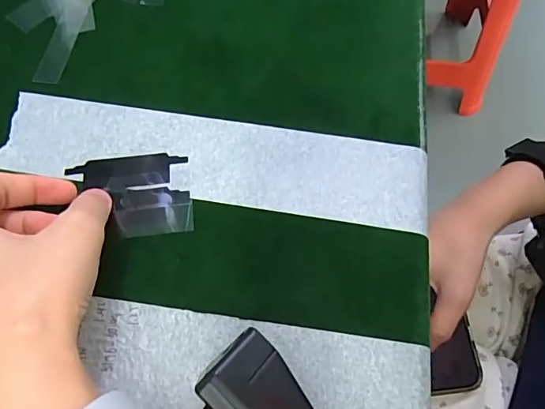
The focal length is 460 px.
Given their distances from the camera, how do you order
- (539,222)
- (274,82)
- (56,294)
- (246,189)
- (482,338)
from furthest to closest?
(482,338) → (539,222) → (274,82) → (246,189) → (56,294)

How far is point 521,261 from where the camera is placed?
0.43 metres

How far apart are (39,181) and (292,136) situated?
5.22 inches

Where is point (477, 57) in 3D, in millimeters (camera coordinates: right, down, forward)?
(518, -372, 1161)

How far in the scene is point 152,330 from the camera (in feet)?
0.69

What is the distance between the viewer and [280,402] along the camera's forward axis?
160mm

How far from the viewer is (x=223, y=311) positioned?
0.21 metres

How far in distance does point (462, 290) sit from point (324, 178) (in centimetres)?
14.2

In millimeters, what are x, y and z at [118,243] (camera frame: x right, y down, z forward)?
(-77, 19, 229)

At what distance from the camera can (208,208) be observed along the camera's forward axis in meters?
0.24

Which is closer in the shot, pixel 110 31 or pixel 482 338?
pixel 110 31

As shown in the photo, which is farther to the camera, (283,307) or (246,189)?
(246,189)

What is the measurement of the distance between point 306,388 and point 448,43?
1692 millimetres

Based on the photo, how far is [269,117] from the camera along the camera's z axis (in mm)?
262

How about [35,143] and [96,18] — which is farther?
[96,18]

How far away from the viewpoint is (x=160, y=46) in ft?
0.94

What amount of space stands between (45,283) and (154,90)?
14.5cm

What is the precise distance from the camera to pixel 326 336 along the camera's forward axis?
0.21 meters

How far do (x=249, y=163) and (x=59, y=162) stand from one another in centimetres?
10.3

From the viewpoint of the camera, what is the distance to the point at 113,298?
0.22 meters

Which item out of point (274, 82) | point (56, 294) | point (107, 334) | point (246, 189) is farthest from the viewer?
point (274, 82)

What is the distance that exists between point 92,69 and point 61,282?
162 mm

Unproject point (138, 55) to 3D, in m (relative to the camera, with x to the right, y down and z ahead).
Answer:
(-0.082, -0.091, 0.281)
